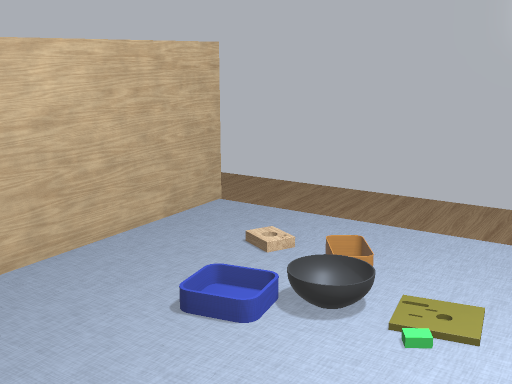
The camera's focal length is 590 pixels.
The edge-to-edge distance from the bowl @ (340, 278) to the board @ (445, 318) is 5.8 centimetres.
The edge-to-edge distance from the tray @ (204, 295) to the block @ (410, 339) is 25.7 centimetres.
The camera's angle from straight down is 77°.
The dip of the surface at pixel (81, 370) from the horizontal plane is 0°.
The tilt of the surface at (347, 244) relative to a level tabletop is 90°.
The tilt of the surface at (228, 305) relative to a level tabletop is 90°.
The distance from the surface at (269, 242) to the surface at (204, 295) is 38.8 centimetres.
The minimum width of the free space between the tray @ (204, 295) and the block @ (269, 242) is 22.3 centimetres.
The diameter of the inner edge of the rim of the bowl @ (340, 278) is 16.7 centimetres.
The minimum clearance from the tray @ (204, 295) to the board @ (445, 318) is 23.0 centimetres.
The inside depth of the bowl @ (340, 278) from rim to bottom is 6.5 centimetres.
